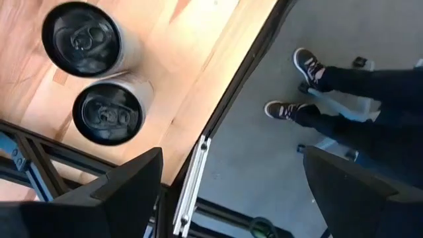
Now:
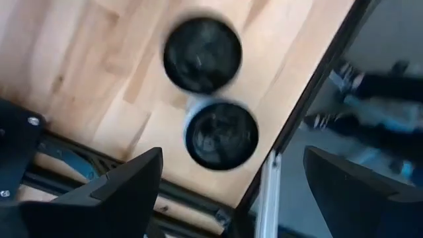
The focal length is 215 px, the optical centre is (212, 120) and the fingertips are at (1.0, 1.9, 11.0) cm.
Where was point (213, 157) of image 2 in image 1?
[103, 133]
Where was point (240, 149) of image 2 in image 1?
[129, 127]
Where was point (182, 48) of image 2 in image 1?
[61, 32]
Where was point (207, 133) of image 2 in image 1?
[94, 112]
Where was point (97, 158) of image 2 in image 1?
[25, 136]
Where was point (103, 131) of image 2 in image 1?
[33, 111]
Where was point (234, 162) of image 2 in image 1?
[123, 139]
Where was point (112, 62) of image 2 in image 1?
[39, 43]
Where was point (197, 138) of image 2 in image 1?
[87, 117]
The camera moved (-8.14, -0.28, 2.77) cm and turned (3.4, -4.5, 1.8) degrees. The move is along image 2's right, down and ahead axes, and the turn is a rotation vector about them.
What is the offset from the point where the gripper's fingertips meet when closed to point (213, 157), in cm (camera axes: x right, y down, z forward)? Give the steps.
Same point in image 1: (103, 133)
Lens distortion: small
With the camera's turn undone = (103, 133) rotated by (-3.4, 4.5, -1.8) degrees = (124, 148)
Parallax in x = 124 - 213 = -89 px
Pixels from centre = 124 - 212 = -88 px
Depth = (focal length * move right - pixels from centre * move ahead) / parallax = (215 * (-8.14) - (-88) * 2.77) / (-89) = (-1750.1 - (-243.76)) / (-89) = -1506.34 / (-89) = 16.9 cm
Right of the camera = (x - centre x) * depth / focal length = (213 - 212) * 16.9 / 215 = 0.1 cm
Down from the camera = (y - centre y) * depth / focal length = (157 - 120) * 16.9 / 215 = 2.9 cm
From the fingertips = (right, down, depth) - fingertips = (0.1, 2.9, 16.9) - (1.0, 1.9, 11.0) = (-0.9, 1.0, 5.9) cm
Between the fingers? no
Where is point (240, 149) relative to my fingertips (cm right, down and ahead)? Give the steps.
Same point in image 1: (129, 127)
Lens distortion: small
With the camera's turn undone = (129, 127) rotated by (-3.4, 4.5, -1.8) degrees = (148, 142)
Parallax in x = 148 - 240 = -92 px
Pixels from centre = 148 - 212 = -64 px
Depth = (focal length * move right - pixels from centre * move ahead) / parallax = (215 * (-8.14) - (-64) * 2.77) / (-92) = (-1750.1 - (-177.28)) / (-92) = -1572.82 / (-92) = 17.1 cm
Right of the camera = (x - centre x) * depth / focal length = (240 - 212) * 17.1 / 215 = 2.2 cm
Down from the camera = (y - centre y) * depth / focal length = (149 - 120) * 17.1 / 215 = 2.3 cm
From the fingertips = (right, down, depth) - fingertips = (2.2, 2.3, 17.1) - (1.0, 1.9, 11.0) = (1.2, 0.4, 6.1) cm
Between the fingers? no
